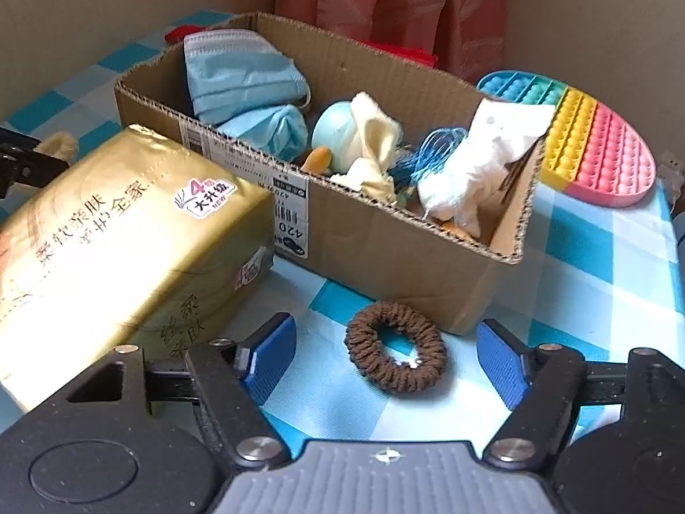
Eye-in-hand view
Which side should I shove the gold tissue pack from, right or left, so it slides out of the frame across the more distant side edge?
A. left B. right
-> A
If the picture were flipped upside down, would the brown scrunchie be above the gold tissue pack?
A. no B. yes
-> B
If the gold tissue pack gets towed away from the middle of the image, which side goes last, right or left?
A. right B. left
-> A
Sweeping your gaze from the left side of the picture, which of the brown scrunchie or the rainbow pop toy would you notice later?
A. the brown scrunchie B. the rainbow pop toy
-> B
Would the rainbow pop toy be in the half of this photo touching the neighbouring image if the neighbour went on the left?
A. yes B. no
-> B
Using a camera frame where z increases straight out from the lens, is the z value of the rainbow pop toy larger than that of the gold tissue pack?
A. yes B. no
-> A
